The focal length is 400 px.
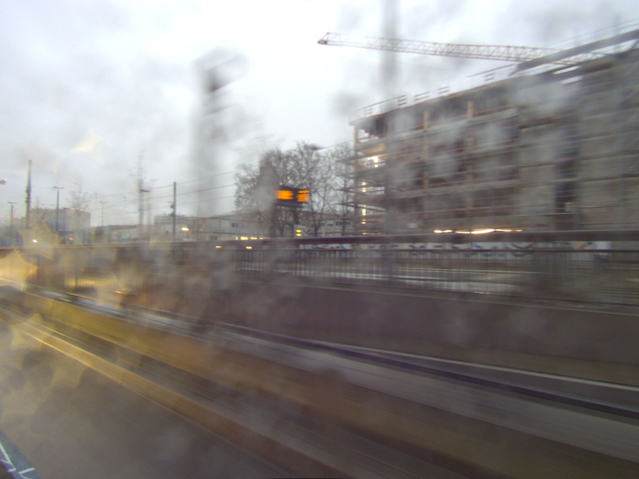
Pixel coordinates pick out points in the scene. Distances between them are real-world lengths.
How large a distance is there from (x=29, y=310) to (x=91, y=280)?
2.69 metres

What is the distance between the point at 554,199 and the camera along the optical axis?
40.2 metres

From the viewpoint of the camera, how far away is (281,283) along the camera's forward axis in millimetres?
12433

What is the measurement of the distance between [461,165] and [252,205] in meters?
29.6

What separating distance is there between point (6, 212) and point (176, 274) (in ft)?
115

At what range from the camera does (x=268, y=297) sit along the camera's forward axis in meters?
11.9

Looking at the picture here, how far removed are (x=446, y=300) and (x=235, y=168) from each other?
61026 mm

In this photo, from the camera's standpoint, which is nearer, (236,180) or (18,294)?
(18,294)

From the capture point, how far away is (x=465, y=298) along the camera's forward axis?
820 cm

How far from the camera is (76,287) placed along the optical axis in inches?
275

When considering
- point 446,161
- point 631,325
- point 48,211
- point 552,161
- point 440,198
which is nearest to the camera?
point 631,325

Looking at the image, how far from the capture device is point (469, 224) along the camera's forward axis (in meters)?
45.7

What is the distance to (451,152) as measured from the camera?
4724 cm

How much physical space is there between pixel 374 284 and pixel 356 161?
154 ft

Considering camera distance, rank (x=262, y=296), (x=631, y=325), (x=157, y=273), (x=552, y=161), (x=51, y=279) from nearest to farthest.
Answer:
(x=631, y=325) < (x=51, y=279) < (x=262, y=296) < (x=157, y=273) < (x=552, y=161)

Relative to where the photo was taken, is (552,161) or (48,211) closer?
(48,211)

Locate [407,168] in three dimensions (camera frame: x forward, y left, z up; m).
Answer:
(50.92, -11.22, 8.79)

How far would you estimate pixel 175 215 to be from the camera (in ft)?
161

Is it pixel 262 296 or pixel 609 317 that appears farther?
pixel 262 296

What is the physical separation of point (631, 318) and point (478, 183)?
47.3 metres

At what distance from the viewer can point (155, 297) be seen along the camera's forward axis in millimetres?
16688

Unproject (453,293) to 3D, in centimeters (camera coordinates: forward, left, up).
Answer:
(910, -304, -119)

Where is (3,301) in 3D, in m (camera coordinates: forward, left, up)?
(9.90, 7.99, -1.52)
